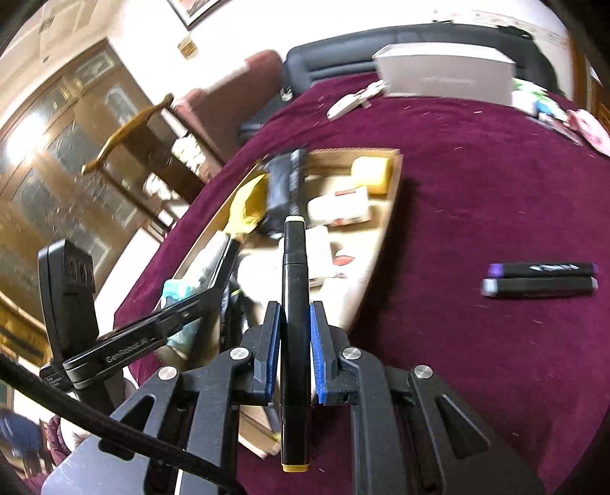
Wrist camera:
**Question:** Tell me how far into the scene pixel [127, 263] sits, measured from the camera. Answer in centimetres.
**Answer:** 210.4 cm.

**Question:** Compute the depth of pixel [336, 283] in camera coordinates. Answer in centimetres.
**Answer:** 17.2 cm.

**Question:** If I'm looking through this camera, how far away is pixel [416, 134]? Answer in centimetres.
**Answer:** 28.1 cm.

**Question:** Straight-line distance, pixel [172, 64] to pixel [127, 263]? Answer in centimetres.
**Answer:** 224.7 cm.

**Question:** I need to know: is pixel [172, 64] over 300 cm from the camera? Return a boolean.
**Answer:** False

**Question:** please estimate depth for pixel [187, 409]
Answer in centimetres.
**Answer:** 6.0 cm.

